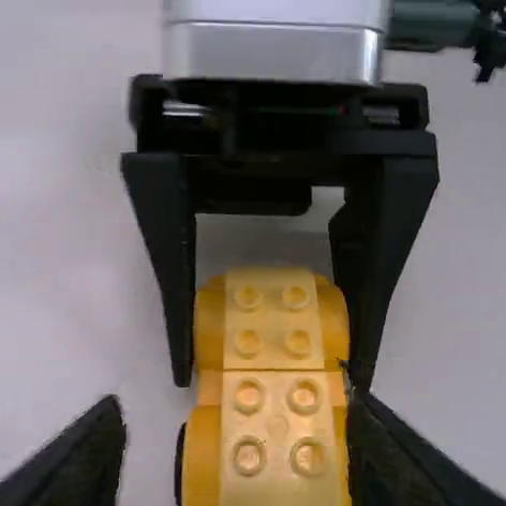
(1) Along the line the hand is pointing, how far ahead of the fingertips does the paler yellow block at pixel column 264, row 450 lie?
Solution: about 0.8 centimetres
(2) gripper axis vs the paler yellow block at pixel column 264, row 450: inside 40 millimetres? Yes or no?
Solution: yes
